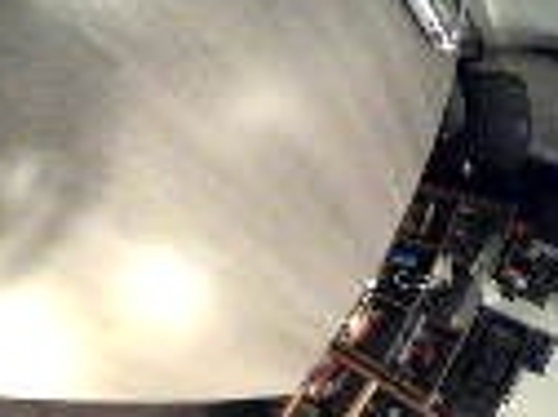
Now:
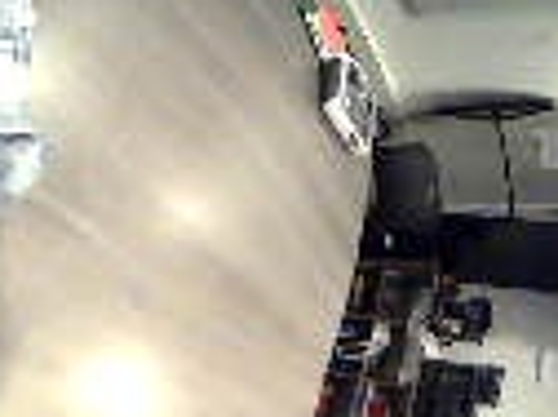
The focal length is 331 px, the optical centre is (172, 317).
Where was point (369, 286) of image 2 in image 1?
[440, 215]
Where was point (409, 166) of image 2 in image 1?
[500, 96]
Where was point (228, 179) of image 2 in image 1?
[283, 30]
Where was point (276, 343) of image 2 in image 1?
[325, 224]
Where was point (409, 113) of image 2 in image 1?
[506, 44]
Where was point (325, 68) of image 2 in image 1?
out of view
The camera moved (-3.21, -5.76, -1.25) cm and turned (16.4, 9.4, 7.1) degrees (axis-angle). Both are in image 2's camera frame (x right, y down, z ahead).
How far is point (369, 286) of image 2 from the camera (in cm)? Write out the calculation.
In image 1: (440, 215)
Lens distortion: too large to triangulate
Estimated depth ≈ 209.2 cm
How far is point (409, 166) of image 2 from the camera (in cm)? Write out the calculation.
In image 1: (500, 96)
Lens distortion: too large to triangulate
Estimated depth ≈ 123.3 cm
